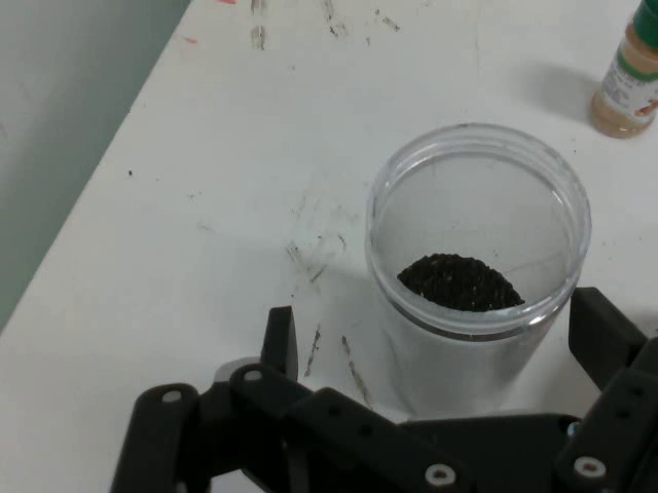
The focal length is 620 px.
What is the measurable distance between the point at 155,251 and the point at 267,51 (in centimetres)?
15.9

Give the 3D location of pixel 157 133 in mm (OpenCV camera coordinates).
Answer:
(-112, -74, 407)

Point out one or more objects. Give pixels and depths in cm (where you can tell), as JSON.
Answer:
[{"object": "spice bottle", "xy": [629, 72], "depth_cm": 33.4}, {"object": "jar", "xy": [475, 267]}]

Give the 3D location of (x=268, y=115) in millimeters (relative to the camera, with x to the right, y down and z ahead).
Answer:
(-40, -85, 406)

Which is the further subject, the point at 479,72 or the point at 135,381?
the point at 479,72

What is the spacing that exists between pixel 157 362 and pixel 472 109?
9.63 inches

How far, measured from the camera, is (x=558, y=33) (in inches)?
16.26

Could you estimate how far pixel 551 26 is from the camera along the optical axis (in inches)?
16.37

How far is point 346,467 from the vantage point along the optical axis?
105 millimetres

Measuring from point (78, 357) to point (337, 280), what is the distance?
15.1 cm

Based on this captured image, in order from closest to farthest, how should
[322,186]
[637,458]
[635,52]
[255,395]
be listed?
1. [637,458]
2. [255,395]
3. [635,52]
4. [322,186]

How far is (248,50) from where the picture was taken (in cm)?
42.8

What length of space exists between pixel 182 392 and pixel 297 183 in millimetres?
265

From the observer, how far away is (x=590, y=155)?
1.234 feet

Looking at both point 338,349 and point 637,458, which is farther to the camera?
point 338,349

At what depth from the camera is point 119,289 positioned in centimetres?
36.6

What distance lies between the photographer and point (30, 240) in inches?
21.12

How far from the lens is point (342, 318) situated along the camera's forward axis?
0.348 m
